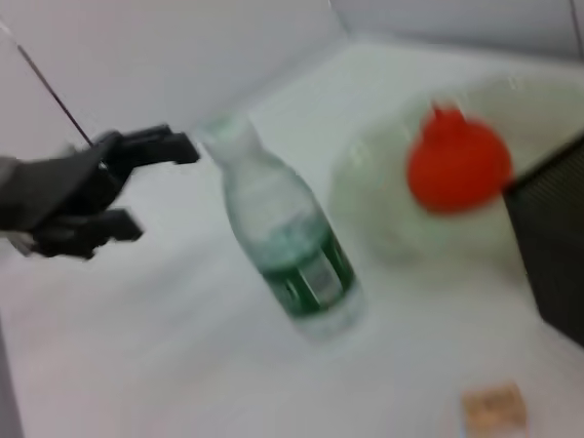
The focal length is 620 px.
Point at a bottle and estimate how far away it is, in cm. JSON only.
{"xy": [281, 228], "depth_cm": 39.2}
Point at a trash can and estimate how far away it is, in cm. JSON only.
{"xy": [582, 211], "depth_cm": 30.7}
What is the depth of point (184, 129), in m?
0.885
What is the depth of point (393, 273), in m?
0.468
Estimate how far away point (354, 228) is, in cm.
53.2
